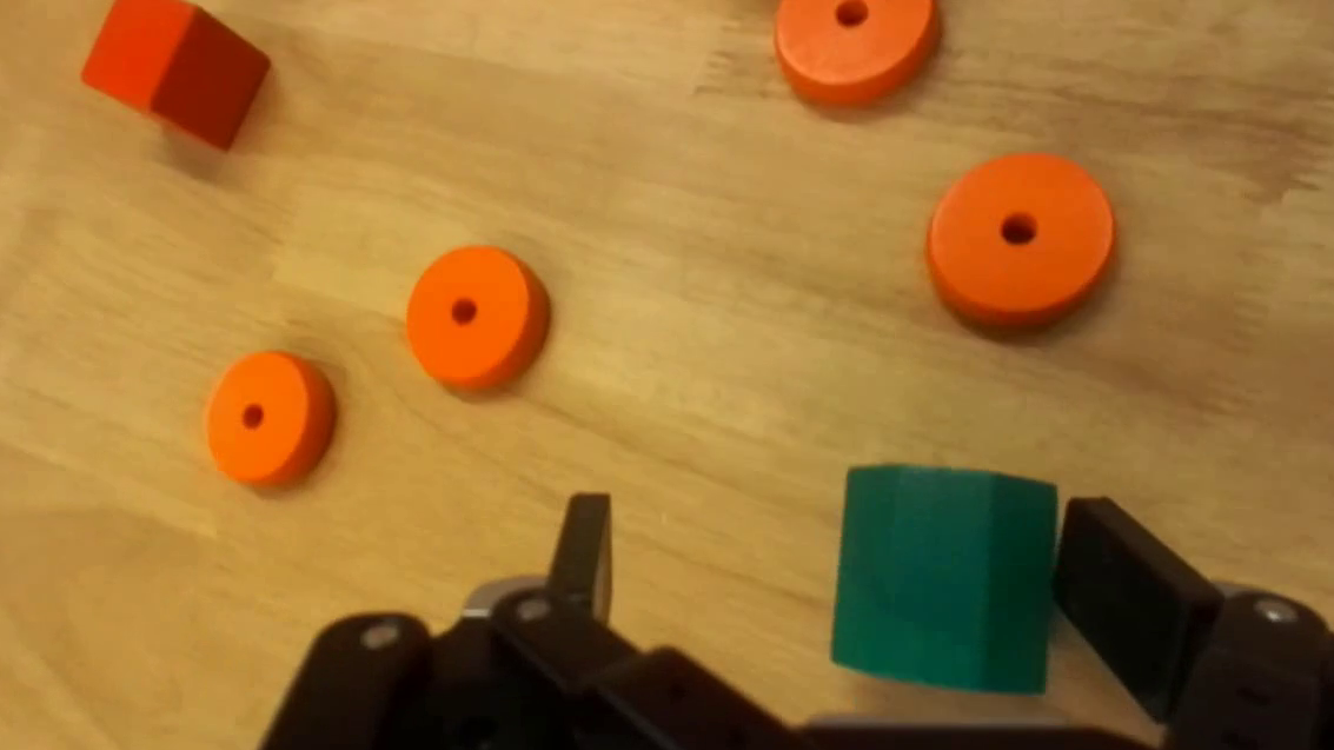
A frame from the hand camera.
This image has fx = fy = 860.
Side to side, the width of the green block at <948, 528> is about 3.7 cm.
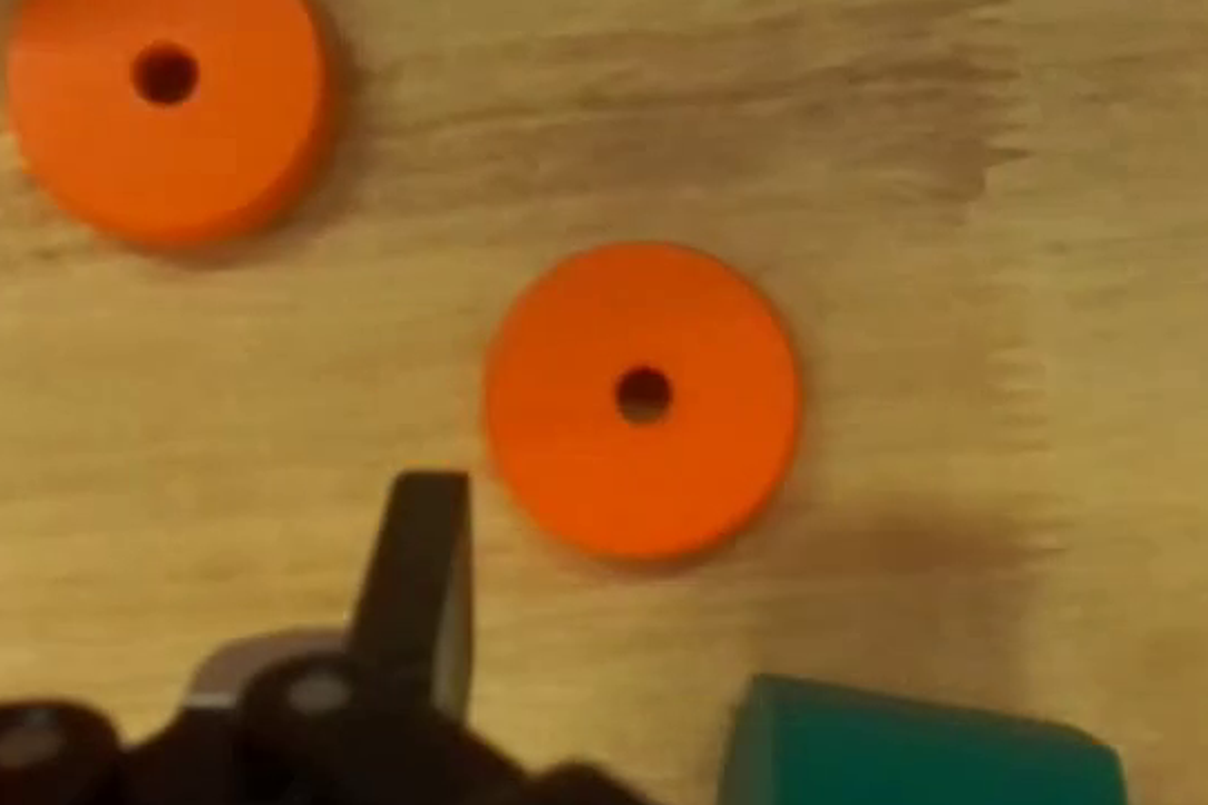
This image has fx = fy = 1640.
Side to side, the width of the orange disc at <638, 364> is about 3.6 cm.
